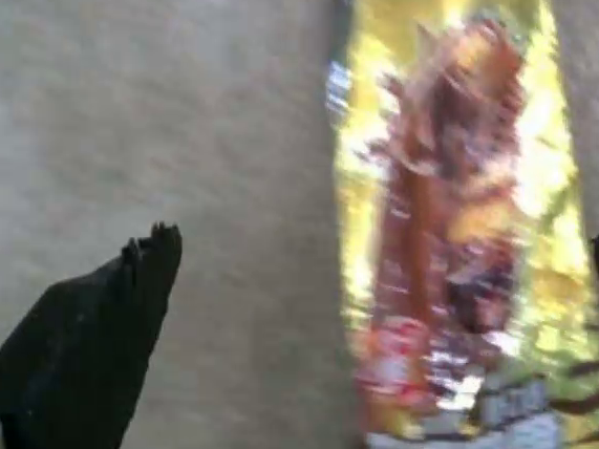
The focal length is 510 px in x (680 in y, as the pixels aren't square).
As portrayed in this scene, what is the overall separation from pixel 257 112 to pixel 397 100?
51 mm

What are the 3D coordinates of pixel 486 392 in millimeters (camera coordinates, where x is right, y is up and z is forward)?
(51, -35, 134)

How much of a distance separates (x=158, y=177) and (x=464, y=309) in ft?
0.357

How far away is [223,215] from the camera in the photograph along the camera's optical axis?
0.175 metres

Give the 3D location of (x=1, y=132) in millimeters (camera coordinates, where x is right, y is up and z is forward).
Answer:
(-110, 25, 201)

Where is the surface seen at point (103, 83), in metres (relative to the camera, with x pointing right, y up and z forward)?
(-0.072, 0.039, 0.198)

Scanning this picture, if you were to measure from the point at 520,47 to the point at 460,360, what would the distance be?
0.075 metres

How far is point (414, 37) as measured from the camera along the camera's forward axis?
0.162m

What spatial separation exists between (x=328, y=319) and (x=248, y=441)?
0.121ft

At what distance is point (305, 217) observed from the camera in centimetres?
16.9

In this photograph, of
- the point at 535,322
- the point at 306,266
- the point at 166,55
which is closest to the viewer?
the point at 535,322

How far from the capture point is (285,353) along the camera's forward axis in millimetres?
159

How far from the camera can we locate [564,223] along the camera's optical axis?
140 mm

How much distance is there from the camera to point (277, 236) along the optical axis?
16.9 centimetres

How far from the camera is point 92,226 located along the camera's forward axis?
0.605ft

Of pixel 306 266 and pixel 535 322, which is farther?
pixel 306 266

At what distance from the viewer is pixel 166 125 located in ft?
0.618

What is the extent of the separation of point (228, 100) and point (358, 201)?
0.061 meters

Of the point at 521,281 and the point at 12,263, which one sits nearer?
the point at 521,281

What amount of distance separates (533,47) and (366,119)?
2.11 inches

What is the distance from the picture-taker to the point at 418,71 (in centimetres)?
16.0

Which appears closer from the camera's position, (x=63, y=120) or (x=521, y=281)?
(x=521, y=281)

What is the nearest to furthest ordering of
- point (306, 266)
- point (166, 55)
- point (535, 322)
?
point (535, 322) < point (306, 266) < point (166, 55)
